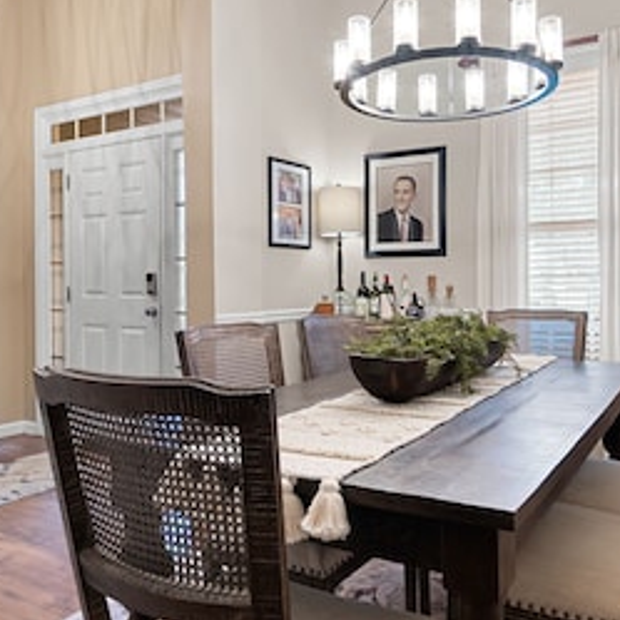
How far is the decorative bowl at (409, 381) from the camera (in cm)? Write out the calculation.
Endpoints: (350, 368), (456, 375)
Physical size ~ 29.6 cm
Apparent size = sqrt((456 - 350)**2 + (375 - 368)**2) = 106 px
Focal length ~ 640 px
Depth = focal length * physical size / apparent size = 640 * 29.6 / 106 = 178.7 cm
